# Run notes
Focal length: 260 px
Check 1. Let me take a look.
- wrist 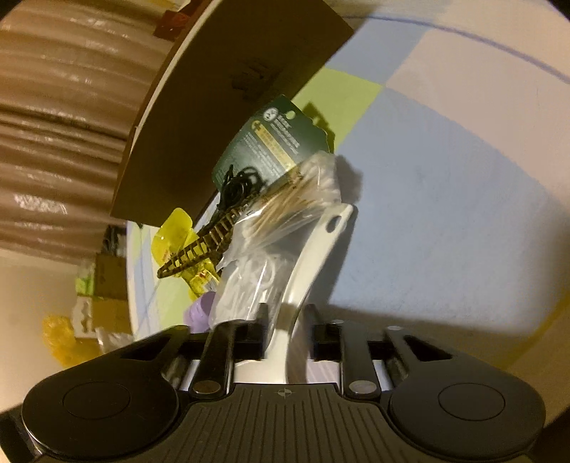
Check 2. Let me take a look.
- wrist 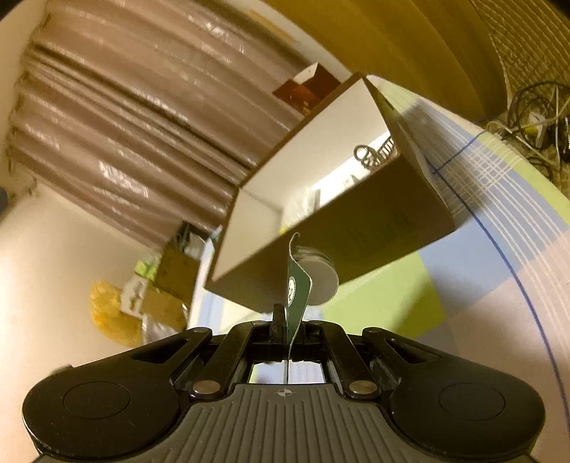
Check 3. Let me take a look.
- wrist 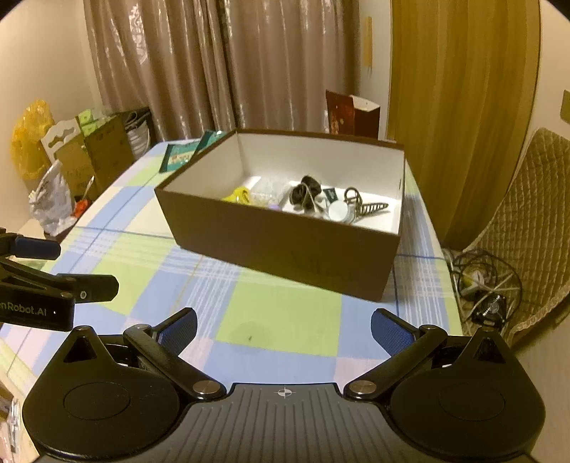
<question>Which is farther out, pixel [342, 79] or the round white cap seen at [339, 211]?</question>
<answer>pixel [342, 79]</answer>
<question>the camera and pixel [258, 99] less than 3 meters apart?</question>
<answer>yes</answer>
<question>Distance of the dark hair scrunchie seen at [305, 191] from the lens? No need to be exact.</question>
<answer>about 0.45 meters</answer>
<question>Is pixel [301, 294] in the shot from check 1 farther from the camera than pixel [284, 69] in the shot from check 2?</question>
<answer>no</answer>
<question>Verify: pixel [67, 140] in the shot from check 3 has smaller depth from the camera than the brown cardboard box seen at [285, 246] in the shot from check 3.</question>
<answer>no</answer>
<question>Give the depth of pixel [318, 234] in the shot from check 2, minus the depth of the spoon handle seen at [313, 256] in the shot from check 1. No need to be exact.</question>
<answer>0.10 meters</answer>
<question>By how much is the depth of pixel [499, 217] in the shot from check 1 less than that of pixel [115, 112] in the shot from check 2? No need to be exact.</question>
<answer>1.12 meters</answer>
